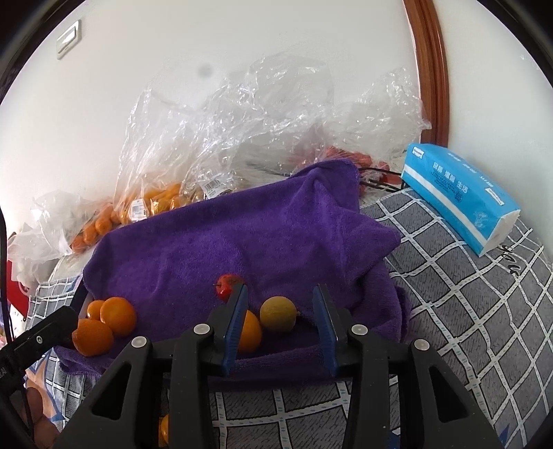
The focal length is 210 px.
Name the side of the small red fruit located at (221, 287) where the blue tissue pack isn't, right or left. Left
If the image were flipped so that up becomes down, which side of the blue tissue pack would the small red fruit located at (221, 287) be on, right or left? Left
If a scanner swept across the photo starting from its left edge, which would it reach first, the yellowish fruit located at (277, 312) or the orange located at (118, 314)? The orange
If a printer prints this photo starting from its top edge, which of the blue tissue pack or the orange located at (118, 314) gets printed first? The blue tissue pack
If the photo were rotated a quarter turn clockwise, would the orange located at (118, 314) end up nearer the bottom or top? Top
